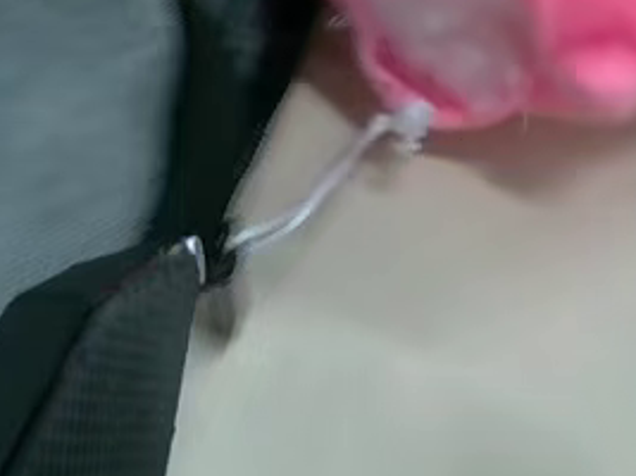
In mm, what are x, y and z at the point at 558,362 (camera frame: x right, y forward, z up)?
(42, 163, -22)

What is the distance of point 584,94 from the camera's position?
157mm

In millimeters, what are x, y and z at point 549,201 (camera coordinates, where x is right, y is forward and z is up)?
(45, 178, 7)

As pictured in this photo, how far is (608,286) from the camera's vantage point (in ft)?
0.561

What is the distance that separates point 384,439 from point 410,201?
45 mm

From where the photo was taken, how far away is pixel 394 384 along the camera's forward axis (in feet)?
0.520

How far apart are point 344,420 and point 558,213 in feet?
0.191

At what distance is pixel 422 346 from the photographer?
16.2 cm

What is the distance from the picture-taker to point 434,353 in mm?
162

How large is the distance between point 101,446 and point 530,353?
0.103 m

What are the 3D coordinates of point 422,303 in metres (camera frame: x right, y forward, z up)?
(0.019, 0.166, -0.011)

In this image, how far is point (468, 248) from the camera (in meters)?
0.171

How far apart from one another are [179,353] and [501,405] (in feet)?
0.250

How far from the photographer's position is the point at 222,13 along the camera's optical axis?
6.71 inches

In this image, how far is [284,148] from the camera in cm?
18.0

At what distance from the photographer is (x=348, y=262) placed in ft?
0.550
